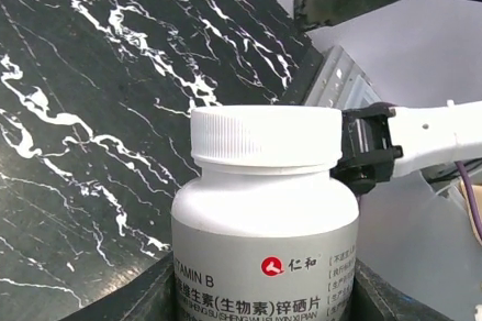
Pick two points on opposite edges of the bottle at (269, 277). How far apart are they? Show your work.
Actual span: about 4.6 cm
Edge pixels: (176, 277), (352, 277)
Span in pixels = 352 - 176 = 176 px
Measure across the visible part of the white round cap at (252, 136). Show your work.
Actual span: about 3.7 cm
Edge pixels: (191, 136), (340, 136)
Span in pixels = 340 - 191 = 149 px
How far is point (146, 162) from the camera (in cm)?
43.5
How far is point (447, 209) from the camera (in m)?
0.814
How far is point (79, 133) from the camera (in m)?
0.398
